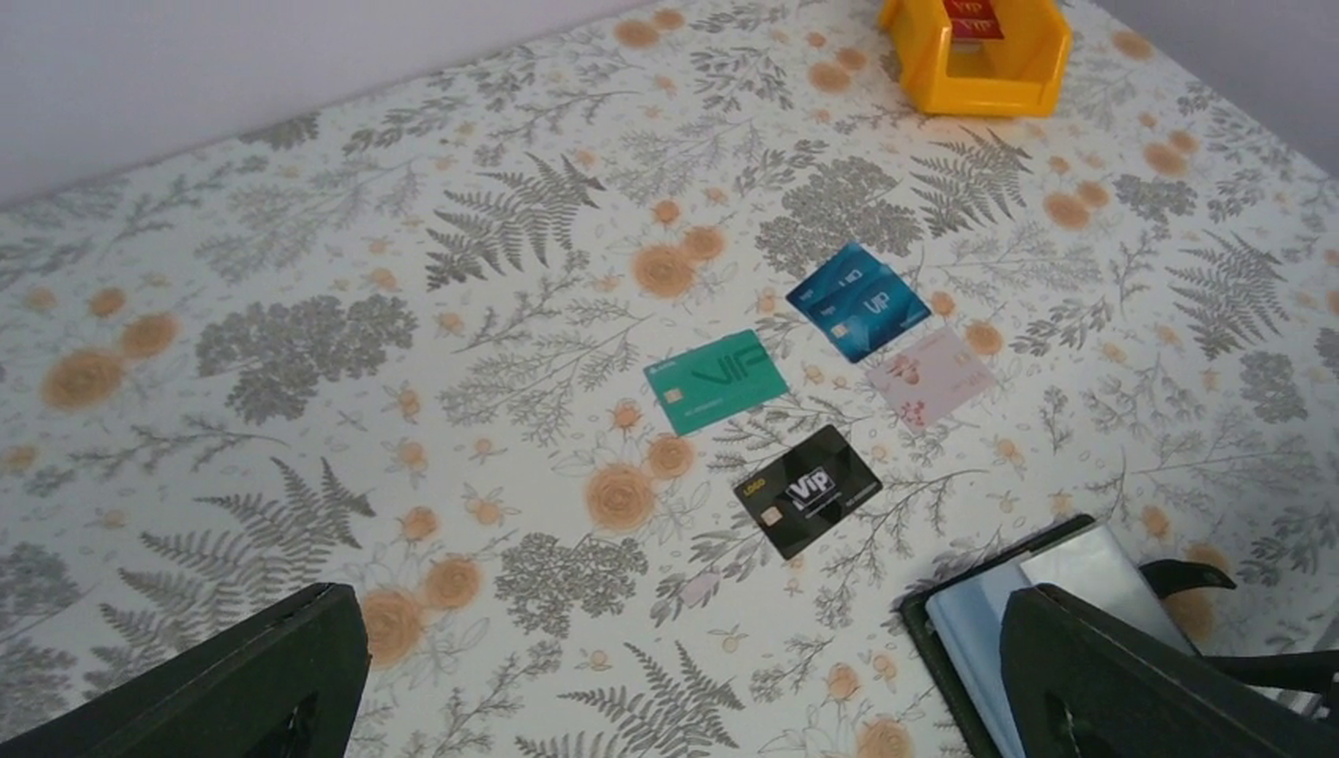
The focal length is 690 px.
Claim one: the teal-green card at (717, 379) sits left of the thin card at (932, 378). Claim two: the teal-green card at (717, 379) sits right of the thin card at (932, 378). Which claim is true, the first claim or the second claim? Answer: the first claim
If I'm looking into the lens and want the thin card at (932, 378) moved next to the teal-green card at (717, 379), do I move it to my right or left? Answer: right
